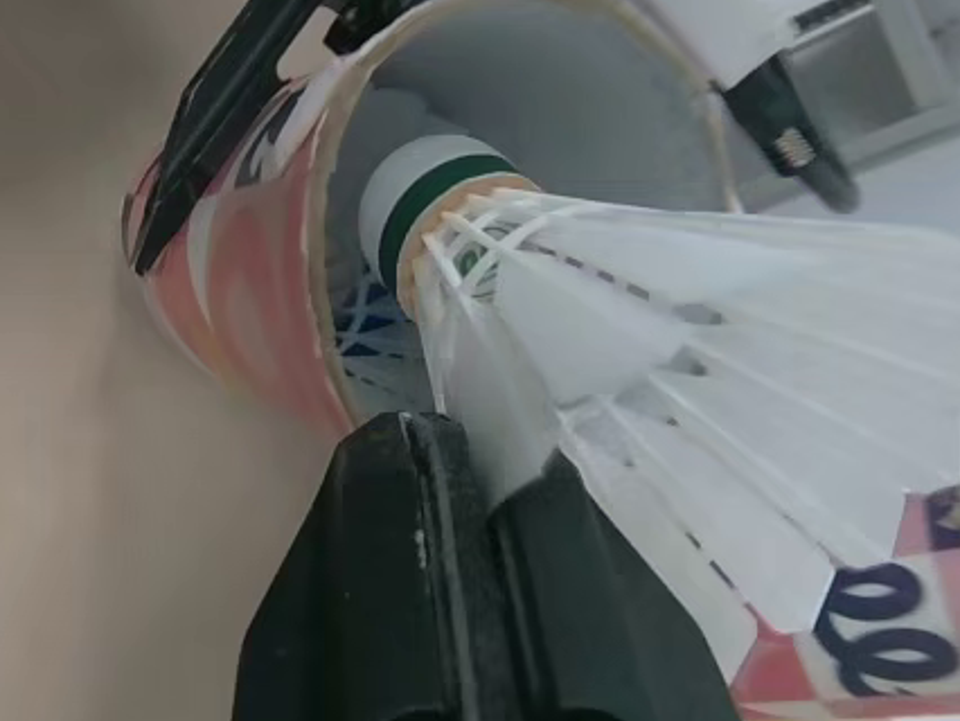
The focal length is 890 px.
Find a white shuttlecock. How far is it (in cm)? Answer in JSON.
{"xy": [749, 381], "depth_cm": 9.3}
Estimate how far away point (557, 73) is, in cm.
12.8
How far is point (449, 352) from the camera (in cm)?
9.8
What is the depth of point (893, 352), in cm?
8.7
